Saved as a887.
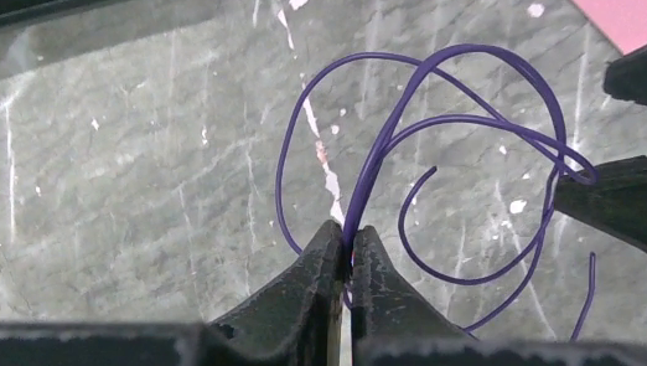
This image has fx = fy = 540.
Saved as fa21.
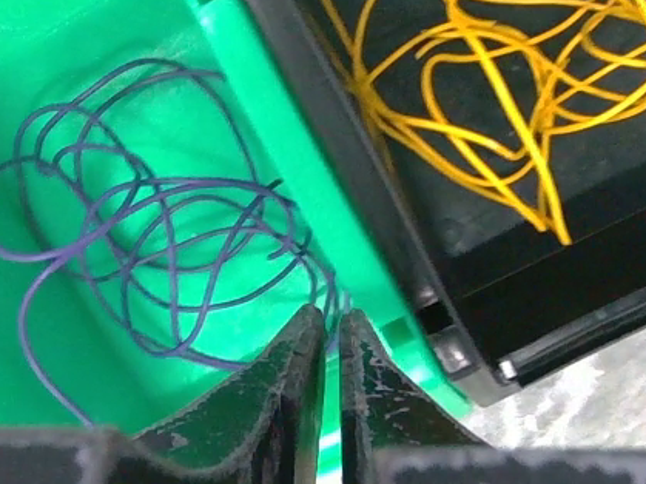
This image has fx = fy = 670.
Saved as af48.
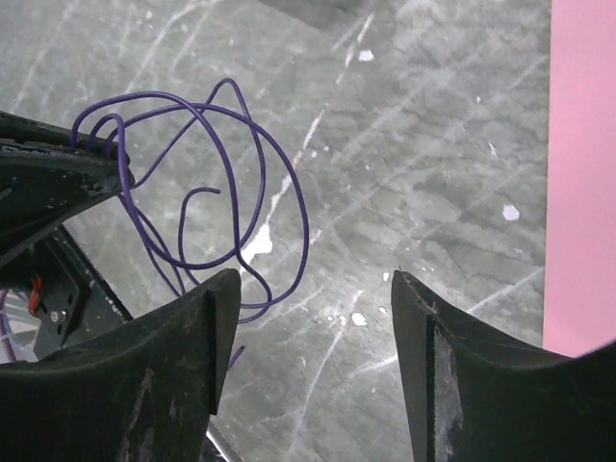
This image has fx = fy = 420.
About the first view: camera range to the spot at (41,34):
24 cm
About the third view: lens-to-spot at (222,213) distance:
29 cm
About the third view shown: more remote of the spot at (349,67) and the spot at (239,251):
the spot at (239,251)
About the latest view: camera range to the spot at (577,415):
4 cm
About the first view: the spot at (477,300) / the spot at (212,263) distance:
13 cm
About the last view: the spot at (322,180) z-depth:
24 cm
